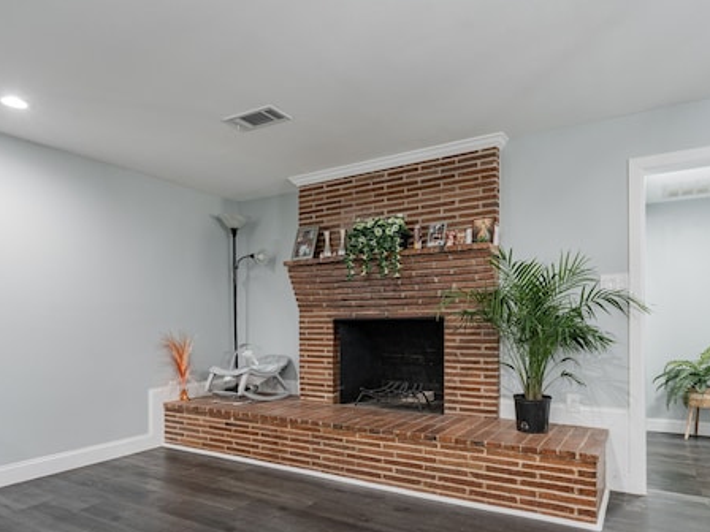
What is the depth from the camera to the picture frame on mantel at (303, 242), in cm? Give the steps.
Edges: (308, 225), (302, 259)
Physical size across the view ≈ 32.7 cm
Size in pixels = √((308 - 302)² + (259 - 225)²) = 35 px
Focal length ≈ 470 px
Distance = focal length · physical size / size in pixels = 470 · 32.7 / 35 = 439.1 cm
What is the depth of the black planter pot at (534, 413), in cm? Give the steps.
Edges: (522, 393), (522, 432)
Physical size across the view ≈ 25.2 cm
Size in pixels = 432 - 393 = 39 px
Distance = focal length · physical size / size in pixels = 470 · 25.2 / 39 = 303.7 cm
